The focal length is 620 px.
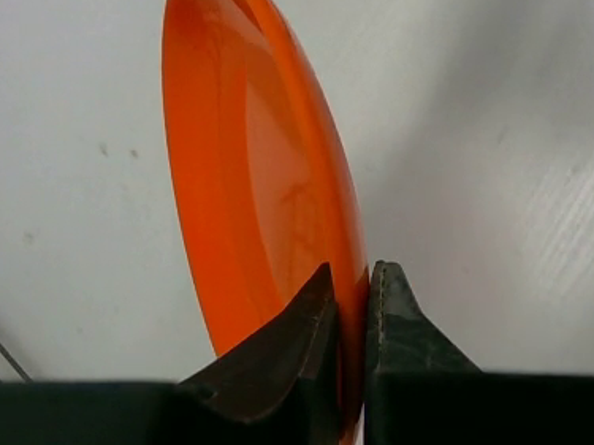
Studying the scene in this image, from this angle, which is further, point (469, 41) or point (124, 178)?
point (124, 178)

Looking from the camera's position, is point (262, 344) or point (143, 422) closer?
point (143, 422)

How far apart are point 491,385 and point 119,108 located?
17.53 inches

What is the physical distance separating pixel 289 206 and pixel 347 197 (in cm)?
6.7

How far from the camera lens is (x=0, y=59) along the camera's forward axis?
0.505m

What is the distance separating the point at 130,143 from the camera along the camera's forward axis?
1.451 feet

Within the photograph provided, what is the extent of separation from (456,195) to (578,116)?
3.07 inches

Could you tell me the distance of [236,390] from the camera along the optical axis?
7.6cm

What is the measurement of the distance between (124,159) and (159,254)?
0.073 metres

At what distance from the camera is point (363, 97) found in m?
0.369

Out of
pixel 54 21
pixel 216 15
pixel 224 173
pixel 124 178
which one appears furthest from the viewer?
pixel 54 21

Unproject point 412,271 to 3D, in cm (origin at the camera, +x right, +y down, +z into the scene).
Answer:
(6.6, 2.8, 34.7)

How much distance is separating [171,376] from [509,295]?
0.220m

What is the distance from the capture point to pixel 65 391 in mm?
37

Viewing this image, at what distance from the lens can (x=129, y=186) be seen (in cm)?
44.0

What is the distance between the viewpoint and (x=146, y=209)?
43.1cm

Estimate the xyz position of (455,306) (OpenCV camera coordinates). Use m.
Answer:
(0.087, 0.046, 0.335)

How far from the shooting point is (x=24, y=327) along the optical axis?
0.470m

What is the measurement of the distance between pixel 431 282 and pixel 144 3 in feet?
0.925

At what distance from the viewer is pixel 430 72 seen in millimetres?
352

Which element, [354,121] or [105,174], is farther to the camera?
[105,174]

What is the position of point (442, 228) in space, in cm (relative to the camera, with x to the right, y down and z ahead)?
(8.2, 0.4, 34.1)

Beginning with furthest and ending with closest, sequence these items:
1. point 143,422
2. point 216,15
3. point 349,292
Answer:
point 216,15 > point 349,292 > point 143,422
